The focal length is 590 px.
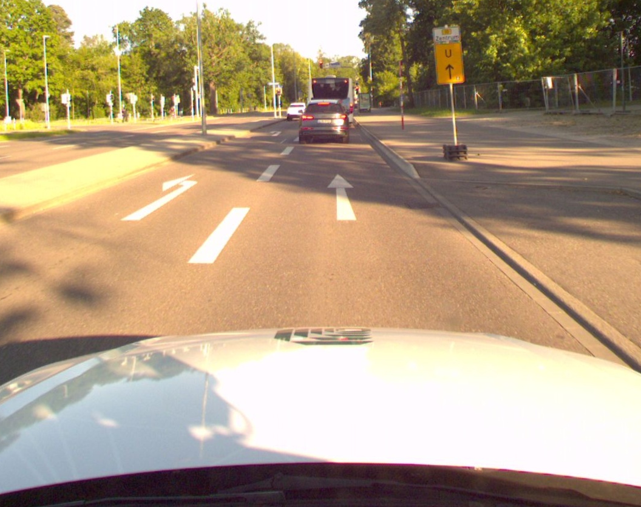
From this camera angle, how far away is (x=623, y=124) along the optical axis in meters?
18.9

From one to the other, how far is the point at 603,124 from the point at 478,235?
1523cm

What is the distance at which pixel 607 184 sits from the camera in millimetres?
8649

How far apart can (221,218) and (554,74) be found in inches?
1350

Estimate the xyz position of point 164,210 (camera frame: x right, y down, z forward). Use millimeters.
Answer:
(-2235, -622, 8562)

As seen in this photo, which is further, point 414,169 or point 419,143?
point 419,143

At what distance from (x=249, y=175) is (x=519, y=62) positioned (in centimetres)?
3213

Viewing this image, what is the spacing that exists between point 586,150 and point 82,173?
35.6 ft

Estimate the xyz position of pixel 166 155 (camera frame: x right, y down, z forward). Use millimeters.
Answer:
(-4168, -2593, 15728)

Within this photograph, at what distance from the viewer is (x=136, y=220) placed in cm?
790

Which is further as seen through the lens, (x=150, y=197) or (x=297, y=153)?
(x=297, y=153)

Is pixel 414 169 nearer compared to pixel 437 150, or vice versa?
pixel 414 169

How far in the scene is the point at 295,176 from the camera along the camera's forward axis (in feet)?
39.8

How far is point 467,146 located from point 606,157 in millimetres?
4493

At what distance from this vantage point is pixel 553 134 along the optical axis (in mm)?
17469

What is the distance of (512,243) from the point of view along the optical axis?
633 centimetres

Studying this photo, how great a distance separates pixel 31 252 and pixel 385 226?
400 centimetres

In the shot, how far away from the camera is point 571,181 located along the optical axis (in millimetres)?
9237

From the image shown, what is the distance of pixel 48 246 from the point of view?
261 inches

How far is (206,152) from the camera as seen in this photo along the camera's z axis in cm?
1809

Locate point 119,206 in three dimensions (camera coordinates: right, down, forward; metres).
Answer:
(-3.02, -0.71, 8.93)

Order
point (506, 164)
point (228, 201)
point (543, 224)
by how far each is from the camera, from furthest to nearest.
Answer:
point (506, 164)
point (228, 201)
point (543, 224)

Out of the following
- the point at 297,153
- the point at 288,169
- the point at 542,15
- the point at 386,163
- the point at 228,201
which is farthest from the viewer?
the point at 542,15
